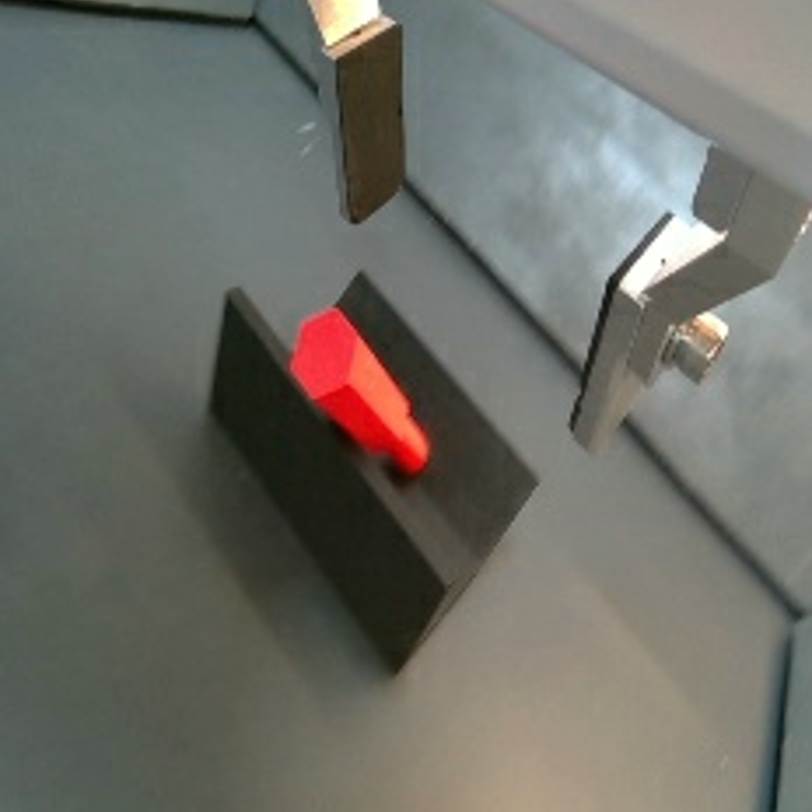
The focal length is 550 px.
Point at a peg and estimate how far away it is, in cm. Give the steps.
Pixel: (358, 390)
Edge pixels: (332, 419), (391, 375)
Span in the image = sqrt((391 - 332)^2 + (419 - 375)^2) = 74 px
Physical span: about 2.5 cm
Depth = focal length * physical span / span in the image = 550 * 2.5 / 74 = 18.6 cm
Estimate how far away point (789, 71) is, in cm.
6.2
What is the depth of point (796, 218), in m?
0.086
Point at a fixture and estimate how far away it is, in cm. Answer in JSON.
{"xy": [351, 512], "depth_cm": 19.8}
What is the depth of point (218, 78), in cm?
40.7
